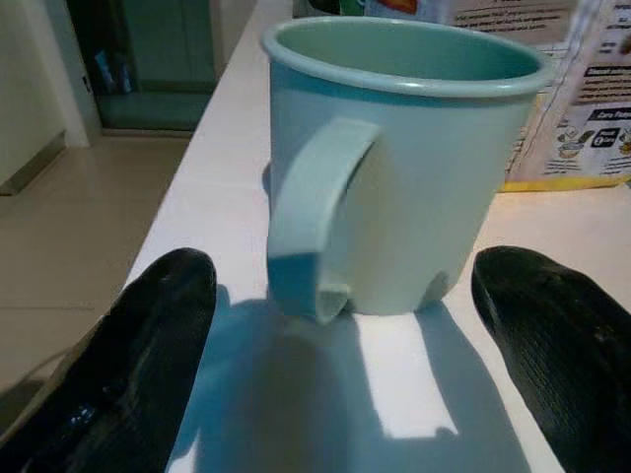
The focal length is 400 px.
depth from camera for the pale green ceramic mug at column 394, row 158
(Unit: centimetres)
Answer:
9.7 cm
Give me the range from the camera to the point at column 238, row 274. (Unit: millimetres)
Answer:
146 mm
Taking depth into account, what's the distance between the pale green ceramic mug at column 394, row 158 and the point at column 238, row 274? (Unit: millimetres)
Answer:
76 mm
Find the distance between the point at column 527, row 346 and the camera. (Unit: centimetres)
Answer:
7.8 cm
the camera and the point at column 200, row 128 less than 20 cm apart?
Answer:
No
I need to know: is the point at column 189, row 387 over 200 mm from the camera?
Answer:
No
